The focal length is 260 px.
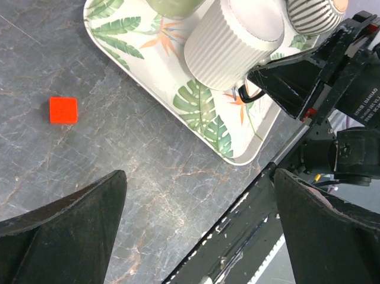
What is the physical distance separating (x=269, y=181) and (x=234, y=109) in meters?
0.143

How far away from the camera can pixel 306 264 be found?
100mm

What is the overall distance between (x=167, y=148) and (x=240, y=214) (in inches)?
6.41

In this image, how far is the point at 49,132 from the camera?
282 millimetres

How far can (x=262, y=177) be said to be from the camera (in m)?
0.430

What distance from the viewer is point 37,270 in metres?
0.071

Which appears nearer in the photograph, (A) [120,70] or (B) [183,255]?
(A) [120,70]

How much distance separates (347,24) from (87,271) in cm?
23.6

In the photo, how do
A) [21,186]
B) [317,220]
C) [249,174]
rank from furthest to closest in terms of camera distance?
[249,174] > [21,186] > [317,220]

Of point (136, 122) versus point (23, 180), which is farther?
point (136, 122)

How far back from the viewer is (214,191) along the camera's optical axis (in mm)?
383

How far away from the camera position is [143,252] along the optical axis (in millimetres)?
327

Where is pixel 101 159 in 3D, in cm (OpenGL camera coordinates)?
(-10.4, -2.0, -30.7)

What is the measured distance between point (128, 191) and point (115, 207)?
7.67 inches

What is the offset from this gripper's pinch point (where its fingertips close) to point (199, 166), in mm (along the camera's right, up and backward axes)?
(9, -17, -223)

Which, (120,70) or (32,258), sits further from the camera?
(120,70)

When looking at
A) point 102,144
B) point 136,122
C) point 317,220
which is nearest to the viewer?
point 317,220

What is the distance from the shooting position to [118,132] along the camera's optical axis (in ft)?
1.042

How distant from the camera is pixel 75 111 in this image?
0.273m

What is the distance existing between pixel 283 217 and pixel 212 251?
27.7cm

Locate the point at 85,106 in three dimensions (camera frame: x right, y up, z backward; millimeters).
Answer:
(-120, 41, -301)

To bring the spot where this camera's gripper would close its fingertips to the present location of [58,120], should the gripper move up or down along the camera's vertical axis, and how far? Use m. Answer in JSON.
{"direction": "up", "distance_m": 0.041}

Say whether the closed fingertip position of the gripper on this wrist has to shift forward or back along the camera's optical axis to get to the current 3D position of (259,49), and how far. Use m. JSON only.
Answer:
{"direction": "forward", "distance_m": 0.110}

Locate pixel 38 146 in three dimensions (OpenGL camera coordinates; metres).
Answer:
(-0.160, -0.004, -0.277)

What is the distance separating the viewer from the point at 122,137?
0.320 meters

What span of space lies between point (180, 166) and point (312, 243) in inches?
10.55

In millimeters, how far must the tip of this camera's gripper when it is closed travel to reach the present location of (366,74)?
169
